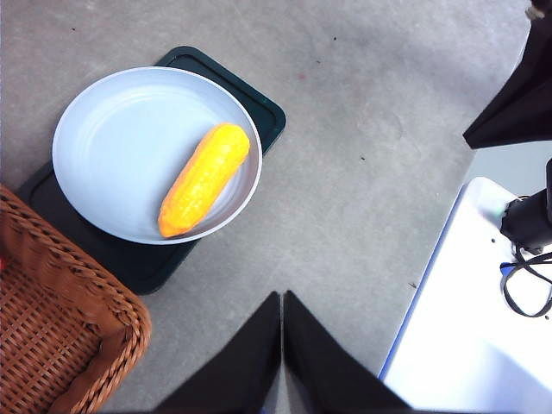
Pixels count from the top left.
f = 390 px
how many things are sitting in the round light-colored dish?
Just one.
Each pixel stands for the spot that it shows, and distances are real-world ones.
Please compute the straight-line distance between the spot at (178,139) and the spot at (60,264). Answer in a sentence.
Between the spot at (178,139) and the spot at (60,264), the distance is 183 millimeters.
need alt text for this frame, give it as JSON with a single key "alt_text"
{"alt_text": "Overhead view of a yellow elongated object in a pale round dish on a black tray, next to a brown woven basket on a gray surface."}
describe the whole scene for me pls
A pale round dish holding a yellow, elongated item sits on a black tray on a gray speckled surface, with a brown woven basket at the lower left. Dark gripper parts show at the bottom and upper right edges. On the right there's a white surface with a black device and cable on it.
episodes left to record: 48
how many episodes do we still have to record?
There are 48 episodes left to record.
